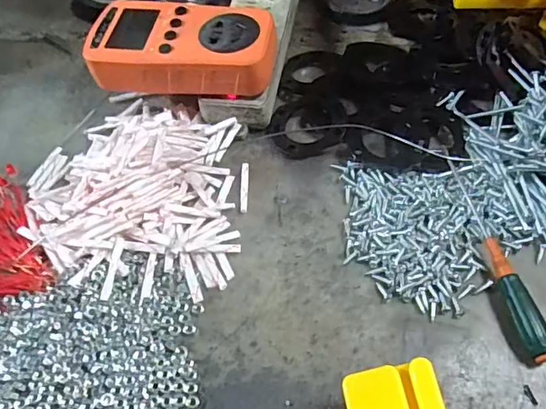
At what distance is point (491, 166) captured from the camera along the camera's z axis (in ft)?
1.109

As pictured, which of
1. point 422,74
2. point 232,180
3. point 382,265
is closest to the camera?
point 382,265

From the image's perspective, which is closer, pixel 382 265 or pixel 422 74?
pixel 382 265

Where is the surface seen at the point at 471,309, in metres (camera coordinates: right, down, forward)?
(0.120, 0.063, 0.296)

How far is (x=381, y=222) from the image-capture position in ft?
1.068

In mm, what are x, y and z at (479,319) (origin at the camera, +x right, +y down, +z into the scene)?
(123, 68, 293)

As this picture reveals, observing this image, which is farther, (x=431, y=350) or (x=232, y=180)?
(x=232, y=180)

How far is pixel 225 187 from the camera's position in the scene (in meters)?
0.350

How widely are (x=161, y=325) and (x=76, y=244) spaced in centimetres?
7.6

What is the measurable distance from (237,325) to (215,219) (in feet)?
0.238

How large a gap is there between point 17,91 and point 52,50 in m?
0.048

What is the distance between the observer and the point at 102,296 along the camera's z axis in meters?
0.308

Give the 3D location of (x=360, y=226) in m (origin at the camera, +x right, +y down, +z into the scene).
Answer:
(0.058, 0.015, 0.326)

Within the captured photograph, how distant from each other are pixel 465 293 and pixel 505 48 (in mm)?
205

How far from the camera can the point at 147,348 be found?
29.2 centimetres

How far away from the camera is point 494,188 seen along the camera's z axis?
332 mm

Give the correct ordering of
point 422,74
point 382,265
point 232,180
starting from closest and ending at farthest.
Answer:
1. point 382,265
2. point 232,180
3. point 422,74

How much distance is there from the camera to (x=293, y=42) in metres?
0.432

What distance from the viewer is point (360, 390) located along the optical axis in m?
0.226

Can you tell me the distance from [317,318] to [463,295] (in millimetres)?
90

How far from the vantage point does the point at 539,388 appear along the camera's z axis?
269mm

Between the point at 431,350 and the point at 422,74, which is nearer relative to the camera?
the point at 431,350

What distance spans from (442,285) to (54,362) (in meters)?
0.230
